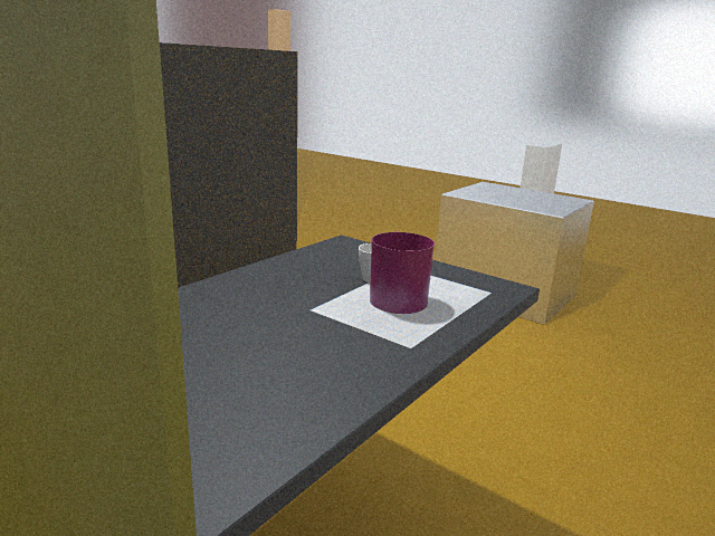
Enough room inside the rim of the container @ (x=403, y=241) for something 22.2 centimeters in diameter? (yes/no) No.
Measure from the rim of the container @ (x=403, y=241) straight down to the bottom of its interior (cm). 11.6
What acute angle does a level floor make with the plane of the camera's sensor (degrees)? 70
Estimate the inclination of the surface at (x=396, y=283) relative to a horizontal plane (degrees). 89
